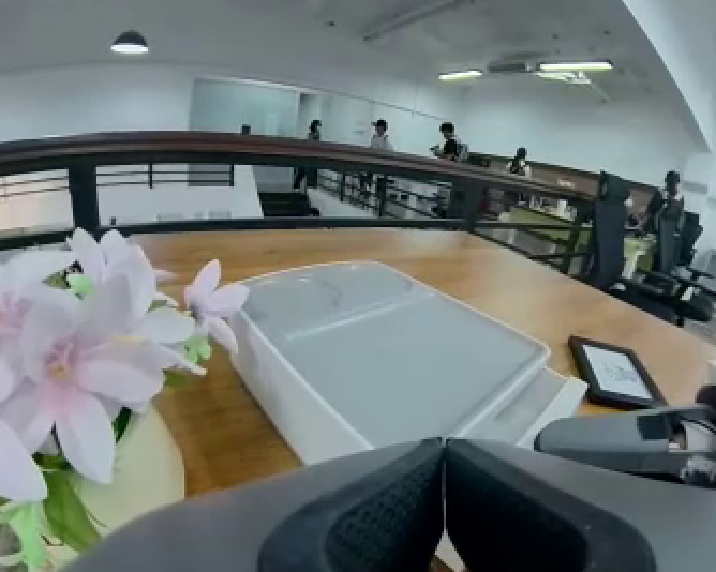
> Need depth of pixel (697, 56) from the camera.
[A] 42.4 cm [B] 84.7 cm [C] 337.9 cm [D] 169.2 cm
D
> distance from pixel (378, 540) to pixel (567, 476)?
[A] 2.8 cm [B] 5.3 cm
B
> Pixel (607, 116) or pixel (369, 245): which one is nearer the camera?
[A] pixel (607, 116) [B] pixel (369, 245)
B
